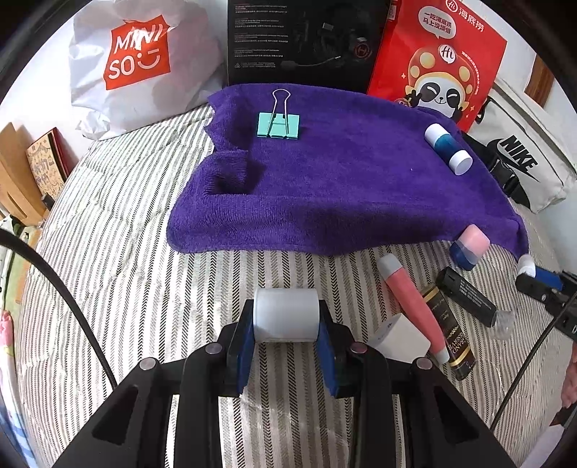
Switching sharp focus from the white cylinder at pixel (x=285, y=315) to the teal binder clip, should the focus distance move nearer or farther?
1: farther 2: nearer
1
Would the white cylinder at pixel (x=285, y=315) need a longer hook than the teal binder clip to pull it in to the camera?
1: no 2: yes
1
